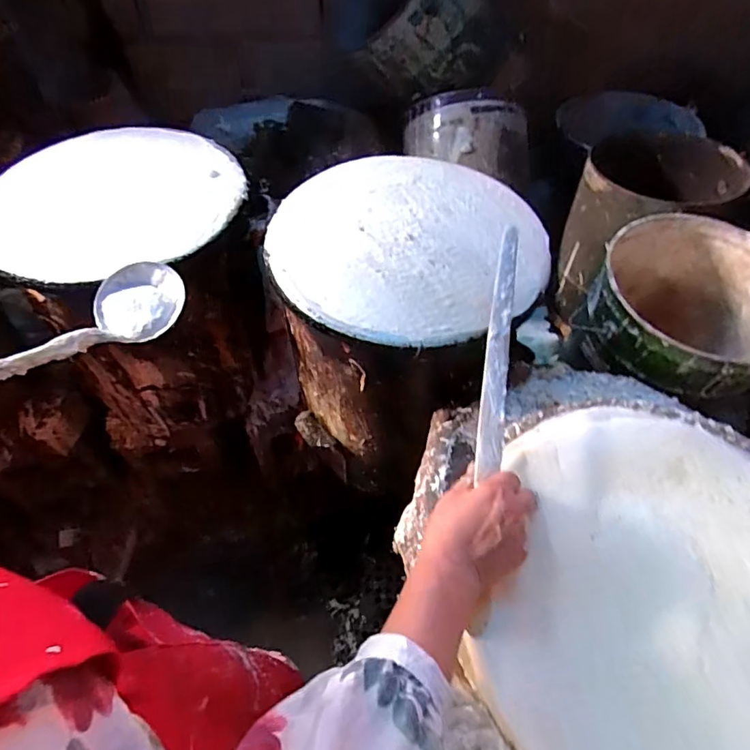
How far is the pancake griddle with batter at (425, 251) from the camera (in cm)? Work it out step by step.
Edge pixels: (263, 242), (551, 269)
Actual span ≈ 40.0 cm
Span in the image = sqrt((551 - 263)^2 + (269 - 242)^2) = 289 px
Focal length ≈ 530 px
Distance = focal length * actual span / span in the image = 530 * 40.0 / 289 = 73.4 cm
